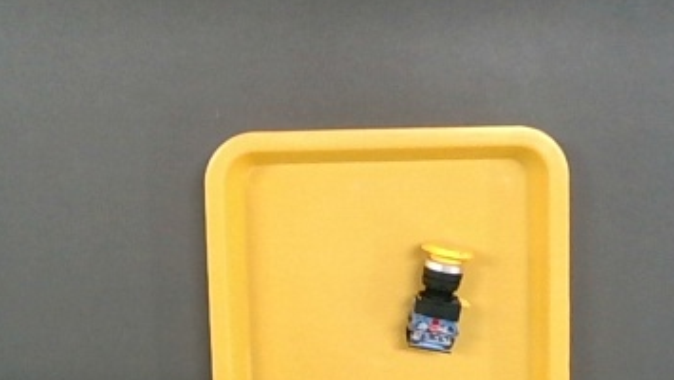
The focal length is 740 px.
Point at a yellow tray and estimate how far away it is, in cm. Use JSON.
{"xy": [319, 219], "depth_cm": 56.6}
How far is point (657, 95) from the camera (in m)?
0.552
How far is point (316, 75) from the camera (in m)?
0.559
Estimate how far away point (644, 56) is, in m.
0.550
